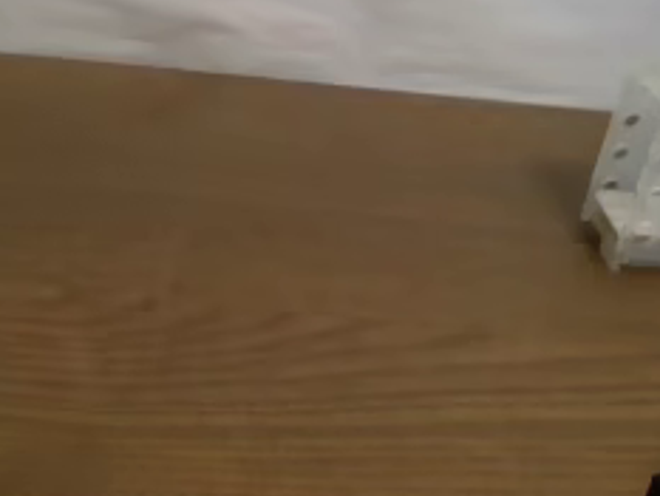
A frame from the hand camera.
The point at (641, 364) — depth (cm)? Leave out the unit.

42.8

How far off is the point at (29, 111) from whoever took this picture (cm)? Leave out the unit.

54.5

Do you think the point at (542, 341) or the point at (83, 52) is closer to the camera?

point at (542, 341)

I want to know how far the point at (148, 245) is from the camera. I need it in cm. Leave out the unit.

44.6

